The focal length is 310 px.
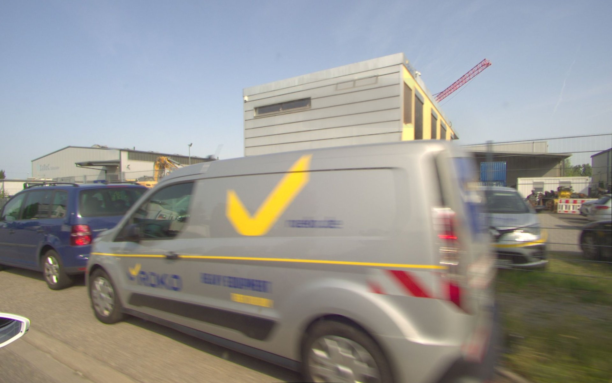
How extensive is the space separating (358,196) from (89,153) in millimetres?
63798

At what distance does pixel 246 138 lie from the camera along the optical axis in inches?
792

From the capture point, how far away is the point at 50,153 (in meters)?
61.2

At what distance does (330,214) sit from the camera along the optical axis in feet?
6.86

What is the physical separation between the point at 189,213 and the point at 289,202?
103cm

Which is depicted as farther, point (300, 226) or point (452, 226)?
point (300, 226)

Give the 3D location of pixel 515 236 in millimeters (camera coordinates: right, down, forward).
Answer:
(3346, 593, 5017)

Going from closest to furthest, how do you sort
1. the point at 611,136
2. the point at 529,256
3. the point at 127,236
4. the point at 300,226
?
the point at 300,226 < the point at 127,236 < the point at 611,136 < the point at 529,256

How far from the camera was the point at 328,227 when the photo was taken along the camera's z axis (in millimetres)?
2071

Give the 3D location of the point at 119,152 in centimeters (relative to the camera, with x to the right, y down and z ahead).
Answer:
(-2904, -671, 4854)

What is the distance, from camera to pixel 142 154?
51.2m

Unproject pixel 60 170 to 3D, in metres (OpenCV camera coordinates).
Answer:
(-46.74, -4.93, 59.35)

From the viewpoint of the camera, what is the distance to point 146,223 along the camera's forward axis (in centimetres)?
321

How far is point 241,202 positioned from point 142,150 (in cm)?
5558

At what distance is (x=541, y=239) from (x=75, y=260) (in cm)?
725

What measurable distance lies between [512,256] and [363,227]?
4.37 meters

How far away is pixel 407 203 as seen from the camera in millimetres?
1864

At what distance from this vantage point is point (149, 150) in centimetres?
5217

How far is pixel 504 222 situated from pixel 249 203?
4701mm

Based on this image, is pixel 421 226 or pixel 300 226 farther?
pixel 300 226

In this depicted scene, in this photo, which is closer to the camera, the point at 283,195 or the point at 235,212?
the point at 283,195

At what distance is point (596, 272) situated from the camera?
5.75 metres

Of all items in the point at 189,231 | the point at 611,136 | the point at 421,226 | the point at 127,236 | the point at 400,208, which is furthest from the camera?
the point at 611,136
